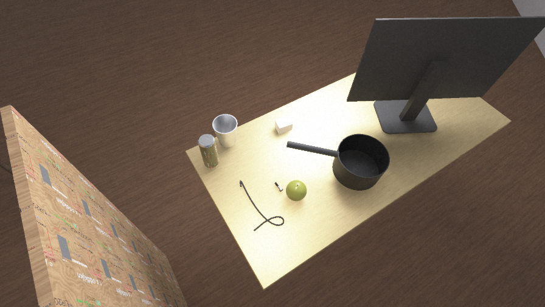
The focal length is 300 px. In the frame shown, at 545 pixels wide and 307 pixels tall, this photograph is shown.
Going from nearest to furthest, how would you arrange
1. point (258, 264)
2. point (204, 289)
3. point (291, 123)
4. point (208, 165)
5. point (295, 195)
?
point (258, 264) → point (295, 195) → point (208, 165) → point (291, 123) → point (204, 289)

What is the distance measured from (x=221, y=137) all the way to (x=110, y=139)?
146.8cm

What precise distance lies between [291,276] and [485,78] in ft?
4.252

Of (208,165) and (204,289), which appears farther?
(204,289)

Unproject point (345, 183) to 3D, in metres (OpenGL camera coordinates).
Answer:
(0.242, -0.098, -0.987)

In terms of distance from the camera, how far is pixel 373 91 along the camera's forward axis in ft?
3.414

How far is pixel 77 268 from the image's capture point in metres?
0.555

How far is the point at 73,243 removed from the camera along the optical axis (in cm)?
59.3

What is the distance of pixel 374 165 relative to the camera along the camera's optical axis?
1049mm

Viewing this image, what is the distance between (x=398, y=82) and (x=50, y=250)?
3.401ft

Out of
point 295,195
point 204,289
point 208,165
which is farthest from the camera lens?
point 204,289

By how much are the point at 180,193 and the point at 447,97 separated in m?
1.547

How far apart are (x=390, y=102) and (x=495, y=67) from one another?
1.151 feet

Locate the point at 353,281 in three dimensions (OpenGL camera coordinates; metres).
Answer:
(0.452, -0.712, -1.647)

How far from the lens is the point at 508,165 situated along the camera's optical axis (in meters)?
2.110

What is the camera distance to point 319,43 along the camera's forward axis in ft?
9.115

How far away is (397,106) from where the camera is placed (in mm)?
1200

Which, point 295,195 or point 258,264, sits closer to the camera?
point 258,264

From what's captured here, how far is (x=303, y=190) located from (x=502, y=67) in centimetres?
79.1

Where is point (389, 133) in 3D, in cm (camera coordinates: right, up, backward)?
(44.5, 7.7, -112.5)

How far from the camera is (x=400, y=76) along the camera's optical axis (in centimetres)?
99.2

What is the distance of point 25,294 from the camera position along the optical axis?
5.092 ft

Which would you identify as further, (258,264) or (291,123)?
(291,123)
